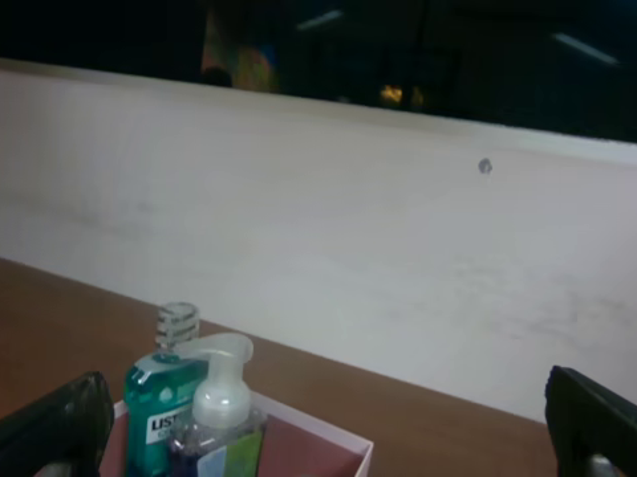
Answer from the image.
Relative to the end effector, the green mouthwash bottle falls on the left.
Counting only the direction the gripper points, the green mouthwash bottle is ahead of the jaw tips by 18.4 cm.
